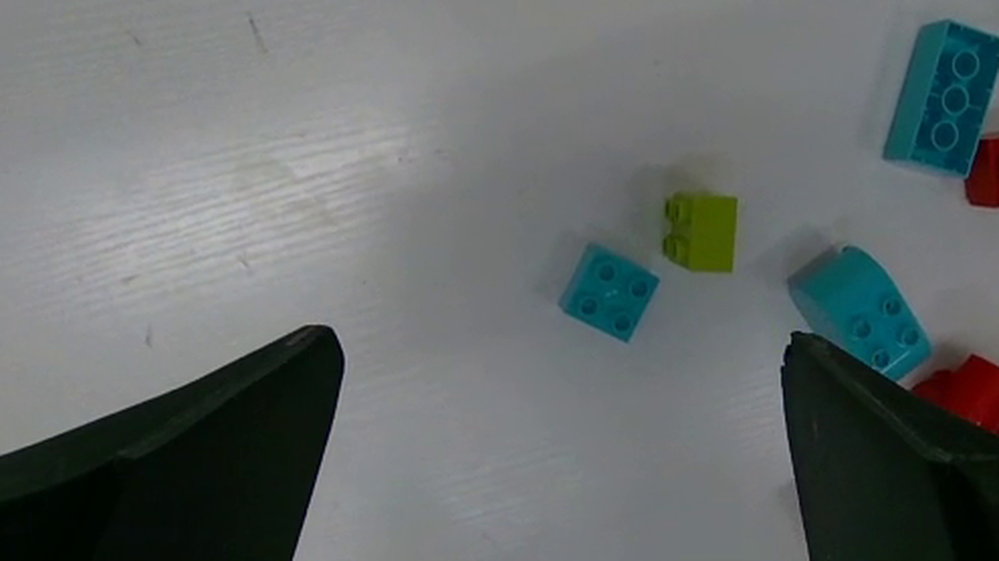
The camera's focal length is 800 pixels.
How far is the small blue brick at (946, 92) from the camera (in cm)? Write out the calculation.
Actual size ≈ 6.2 cm
Edge pixels: (925, 167), (966, 27)
Size in the image = √((966 − 925)² + (167 − 27)²) = 146 px
Depth = focal length × actual size ÷ size in the image = 800 × 6.2 ÷ 146 = 34.0 cm
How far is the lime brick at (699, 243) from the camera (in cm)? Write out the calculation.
Actual size ≈ 3.1 cm
Edge pixels: (698, 271), (702, 194)
Size in the image = √((702 − 698)² + (271 − 194)²) = 77 px
Depth = focal length × actual size ÷ size in the image = 800 × 3.1 ÷ 77 = 32.2 cm
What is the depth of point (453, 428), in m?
0.35
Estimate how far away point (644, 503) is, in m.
0.37
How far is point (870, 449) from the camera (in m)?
0.10
